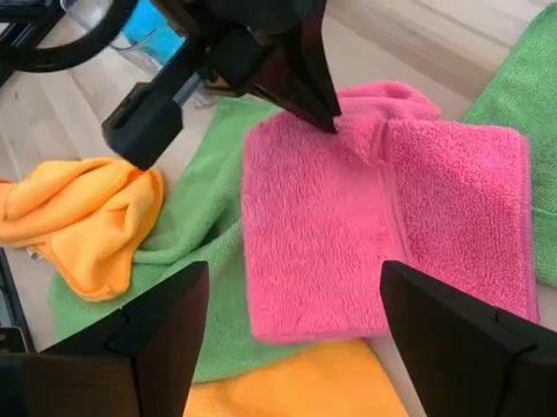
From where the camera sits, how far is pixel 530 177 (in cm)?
24.5

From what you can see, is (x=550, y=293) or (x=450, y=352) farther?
(x=550, y=293)

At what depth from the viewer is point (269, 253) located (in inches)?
10.07

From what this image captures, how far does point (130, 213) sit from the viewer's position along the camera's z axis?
1.059 feet

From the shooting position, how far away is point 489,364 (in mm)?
65

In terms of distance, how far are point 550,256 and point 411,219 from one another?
82 mm

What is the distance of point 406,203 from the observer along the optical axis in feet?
0.836

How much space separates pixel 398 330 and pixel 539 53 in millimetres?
273

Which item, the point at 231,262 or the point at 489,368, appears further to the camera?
the point at 231,262

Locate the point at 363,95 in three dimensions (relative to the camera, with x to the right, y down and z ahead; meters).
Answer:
(0.064, -0.085, 0.286)

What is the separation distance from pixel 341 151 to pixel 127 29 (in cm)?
28.3

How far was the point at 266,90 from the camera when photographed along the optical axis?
200 millimetres

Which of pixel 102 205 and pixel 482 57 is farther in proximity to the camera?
pixel 102 205

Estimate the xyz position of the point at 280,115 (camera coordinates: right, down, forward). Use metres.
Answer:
(0.001, -0.065, 0.264)

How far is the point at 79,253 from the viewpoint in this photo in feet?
1.066

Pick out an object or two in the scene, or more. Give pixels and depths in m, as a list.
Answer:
- pink towel (384, 226): 0.252 m

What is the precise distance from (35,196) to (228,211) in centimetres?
24.4

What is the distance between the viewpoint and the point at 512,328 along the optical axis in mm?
68
